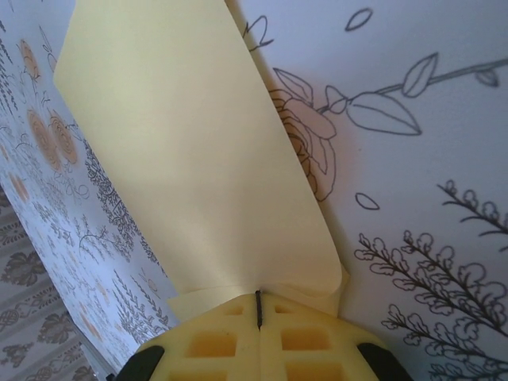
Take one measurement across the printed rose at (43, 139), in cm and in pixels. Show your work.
Actual size: about 4.0 cm
Endpoints: (28, 111), (60, 169)
Apparent size = sqrt((60 - 28)^2 + (169 - 111)^2) = 66 px
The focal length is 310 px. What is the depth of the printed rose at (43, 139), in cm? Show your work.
Depth = focal length * actual size / apparent size = 310 * 4.0 / 66 = 18.8 cm
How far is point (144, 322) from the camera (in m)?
0.204
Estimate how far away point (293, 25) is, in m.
0.052
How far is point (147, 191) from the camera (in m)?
0.117
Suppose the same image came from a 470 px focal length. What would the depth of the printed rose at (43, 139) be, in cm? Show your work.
Depth = focal length * actual size / apparent size = 470 * 4.0 / 66 = 28.5 cm
